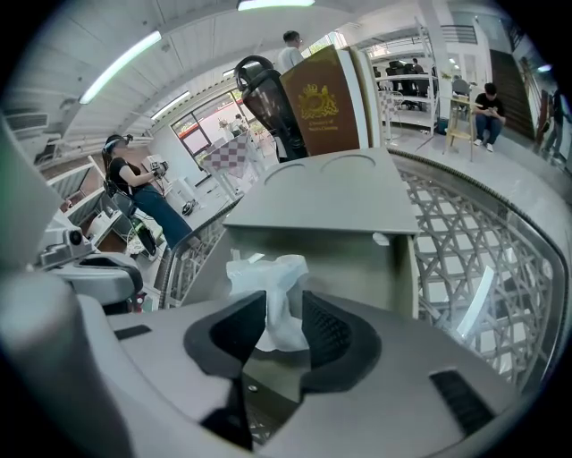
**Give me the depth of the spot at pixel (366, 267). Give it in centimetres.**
About 12.4 centimeters.

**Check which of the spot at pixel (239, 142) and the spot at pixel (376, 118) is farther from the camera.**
The spot at pixel (239, 142).

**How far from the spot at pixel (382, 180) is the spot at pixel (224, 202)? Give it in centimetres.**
About 252.1 centimeters.

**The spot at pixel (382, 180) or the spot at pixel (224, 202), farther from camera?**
The spot at pixel (224, 202).

